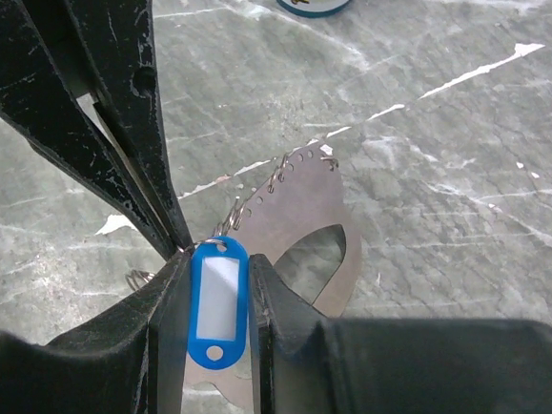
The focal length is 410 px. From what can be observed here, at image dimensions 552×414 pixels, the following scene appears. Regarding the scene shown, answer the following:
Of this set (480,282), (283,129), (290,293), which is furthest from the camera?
(283,129)

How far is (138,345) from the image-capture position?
6.9cm

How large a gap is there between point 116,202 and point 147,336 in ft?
0.223

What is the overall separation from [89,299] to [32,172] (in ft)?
0.303

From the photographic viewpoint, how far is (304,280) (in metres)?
0.241

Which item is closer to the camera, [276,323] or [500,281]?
[276,323]

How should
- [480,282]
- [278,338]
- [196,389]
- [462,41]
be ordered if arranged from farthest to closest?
[462,41] > [480,282] > [196,389] > [278,338]

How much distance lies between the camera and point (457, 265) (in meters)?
0.250

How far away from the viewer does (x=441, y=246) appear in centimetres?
25.3

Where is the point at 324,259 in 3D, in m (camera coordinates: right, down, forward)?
(0.028, 0.031, 0.245)

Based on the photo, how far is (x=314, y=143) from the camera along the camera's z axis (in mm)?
270

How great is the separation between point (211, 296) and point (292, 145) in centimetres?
14.5

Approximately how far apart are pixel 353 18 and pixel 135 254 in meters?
0.225

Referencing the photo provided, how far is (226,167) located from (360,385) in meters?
0.235

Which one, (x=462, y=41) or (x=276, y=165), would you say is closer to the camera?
(x=276, y=165)

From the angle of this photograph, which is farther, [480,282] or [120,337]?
[480,282]

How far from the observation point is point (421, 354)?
33 mm

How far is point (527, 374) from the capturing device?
0.033 m

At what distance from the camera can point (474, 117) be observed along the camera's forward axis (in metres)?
0.283

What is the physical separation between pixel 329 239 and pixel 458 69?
0.506 feet

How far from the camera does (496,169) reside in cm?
27.2

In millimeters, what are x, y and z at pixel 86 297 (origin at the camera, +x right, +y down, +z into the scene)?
(-110, 52, 229)

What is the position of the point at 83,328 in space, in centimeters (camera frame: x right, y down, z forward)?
(-3.9, 2.4, 7.9)
